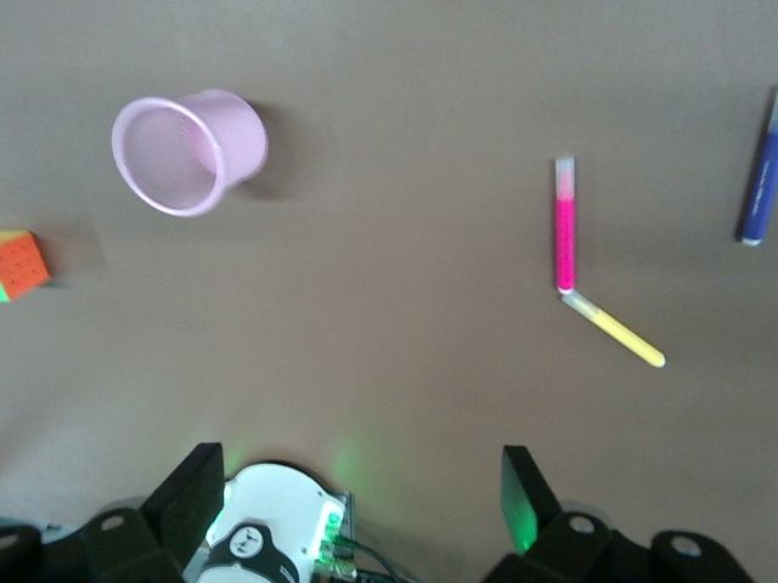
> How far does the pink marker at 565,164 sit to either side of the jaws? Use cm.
Just about 16.0 centimetres right.
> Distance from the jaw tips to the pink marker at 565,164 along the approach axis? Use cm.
Approx. 25.8 centimetres.
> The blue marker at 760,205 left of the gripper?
no
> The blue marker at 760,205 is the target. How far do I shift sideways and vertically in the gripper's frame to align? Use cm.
Move the gripper 32.0 centimetres right and 11.8 centimetres up.
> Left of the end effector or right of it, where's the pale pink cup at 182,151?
I'm going with left.
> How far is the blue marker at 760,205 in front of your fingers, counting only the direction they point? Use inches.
About 9.5 inches along the axis.
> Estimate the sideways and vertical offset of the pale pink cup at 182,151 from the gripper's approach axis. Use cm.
Move 18.9 centimetres left and 17.5 centimetres up.
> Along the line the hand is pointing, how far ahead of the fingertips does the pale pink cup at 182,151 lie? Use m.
0.296 metres more.
